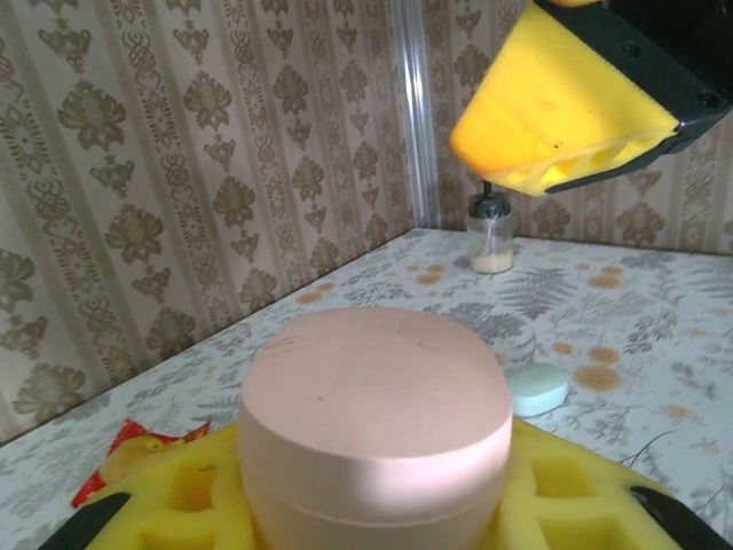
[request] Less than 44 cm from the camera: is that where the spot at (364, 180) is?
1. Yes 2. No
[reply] 2.
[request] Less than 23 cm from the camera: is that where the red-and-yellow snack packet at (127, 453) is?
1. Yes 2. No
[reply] 2.
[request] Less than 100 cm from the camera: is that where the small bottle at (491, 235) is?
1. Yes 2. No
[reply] 1.
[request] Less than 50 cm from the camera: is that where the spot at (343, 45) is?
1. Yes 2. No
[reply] 2.
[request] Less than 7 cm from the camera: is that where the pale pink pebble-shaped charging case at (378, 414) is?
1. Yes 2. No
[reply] 1.
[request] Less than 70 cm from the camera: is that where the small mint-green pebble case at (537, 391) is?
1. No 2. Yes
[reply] 2.
